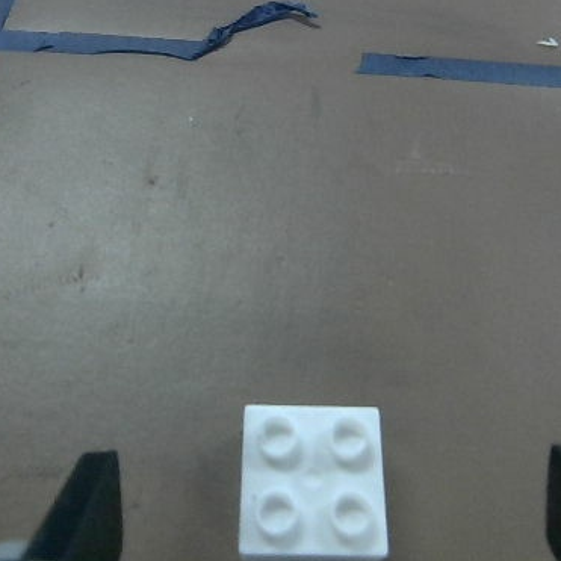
**how far should the hand go to the side and up or down to be in front of the torn strip at (245,24)
Measure in cm. Return JSON. Use signs: + is left and down.**
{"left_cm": 2.4, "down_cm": -11.9}

**From where this photo was taken, how far away is the torn strip at (245,24) (cm)? Return JSON.**
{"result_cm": 25.7}

